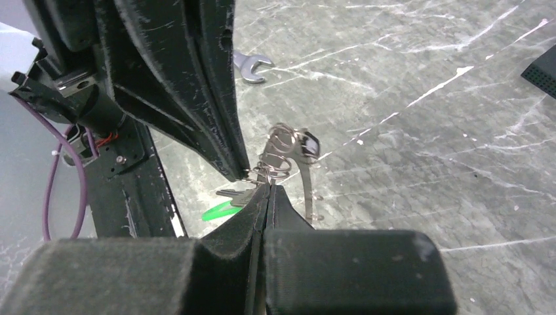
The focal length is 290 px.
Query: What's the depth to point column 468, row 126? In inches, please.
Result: roughly 13.4 inches
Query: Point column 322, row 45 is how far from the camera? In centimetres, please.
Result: roughly 42.8 centimetres
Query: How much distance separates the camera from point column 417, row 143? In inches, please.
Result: roughly 13.6 inches
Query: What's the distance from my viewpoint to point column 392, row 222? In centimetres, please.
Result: roughly 32.2 centimetres
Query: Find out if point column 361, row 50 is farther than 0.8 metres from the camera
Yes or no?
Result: no
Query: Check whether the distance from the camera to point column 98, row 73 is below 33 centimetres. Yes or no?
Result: yes
